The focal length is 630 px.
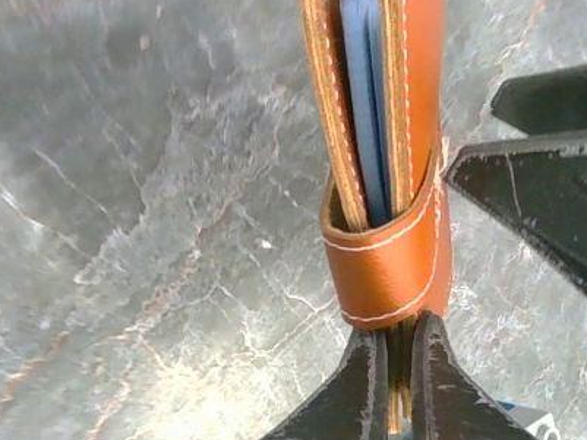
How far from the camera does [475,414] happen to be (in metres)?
0.084

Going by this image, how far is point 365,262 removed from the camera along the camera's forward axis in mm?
116

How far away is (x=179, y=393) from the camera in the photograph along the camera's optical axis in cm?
21.0

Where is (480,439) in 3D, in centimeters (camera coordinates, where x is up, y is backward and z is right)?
(-2.7, -7.5, 2.3)

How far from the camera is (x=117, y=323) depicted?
0.666 ft

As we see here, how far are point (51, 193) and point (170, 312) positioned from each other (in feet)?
0.161

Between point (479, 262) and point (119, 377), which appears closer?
point (119, 377)

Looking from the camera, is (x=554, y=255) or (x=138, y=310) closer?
(x=554, y=255)

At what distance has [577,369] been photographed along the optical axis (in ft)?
1.005

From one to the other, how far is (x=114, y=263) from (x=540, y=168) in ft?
0.422

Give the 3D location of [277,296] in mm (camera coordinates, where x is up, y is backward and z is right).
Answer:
(-27, -229, -5)

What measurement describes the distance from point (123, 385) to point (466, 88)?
0.186 metres

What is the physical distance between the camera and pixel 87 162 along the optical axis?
0.664 ft

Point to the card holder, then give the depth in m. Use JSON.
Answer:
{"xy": [398, 119], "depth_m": 0.107}

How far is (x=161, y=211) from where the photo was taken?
21.2 centimetres

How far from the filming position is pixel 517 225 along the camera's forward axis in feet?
0.552

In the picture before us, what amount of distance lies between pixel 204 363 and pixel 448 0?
185 millimetres
